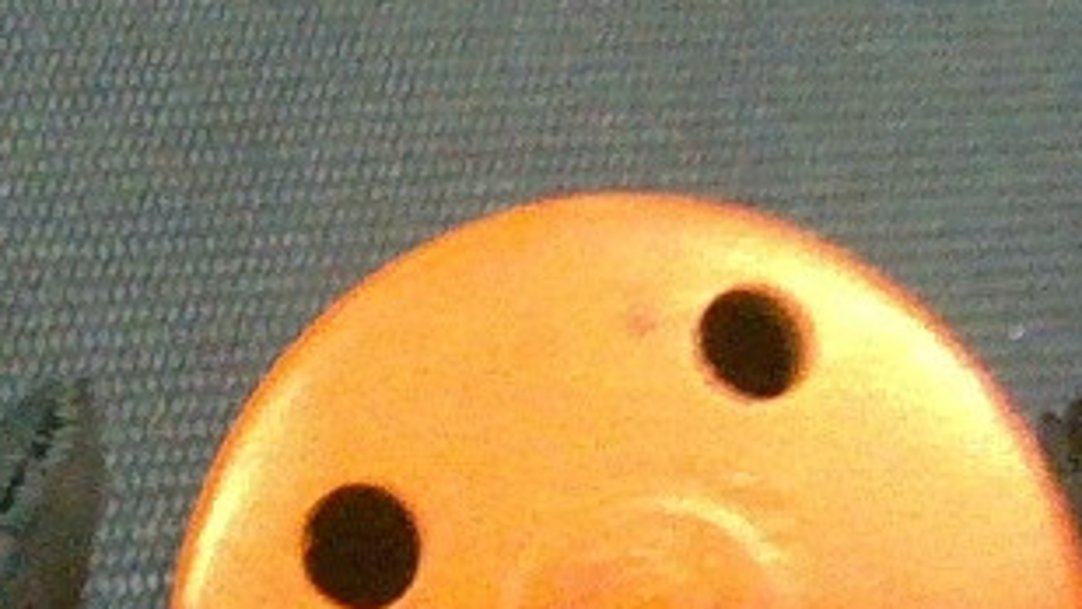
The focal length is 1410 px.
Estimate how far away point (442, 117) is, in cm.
15.4
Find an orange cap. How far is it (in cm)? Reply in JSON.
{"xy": [632, 572], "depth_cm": 6.4}
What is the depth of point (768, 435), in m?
0.067
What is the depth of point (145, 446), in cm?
13.8
